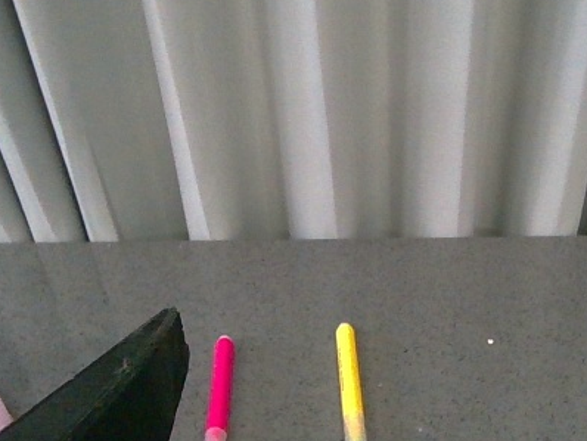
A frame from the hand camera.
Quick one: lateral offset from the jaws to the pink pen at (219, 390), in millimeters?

Left 125 mm.

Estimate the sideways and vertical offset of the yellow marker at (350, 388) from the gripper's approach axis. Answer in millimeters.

Left 24 mm / down 286 mm.

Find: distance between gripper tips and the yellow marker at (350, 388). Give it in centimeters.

37.6 cm.

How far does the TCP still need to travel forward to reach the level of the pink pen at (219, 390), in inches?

9.5 in.

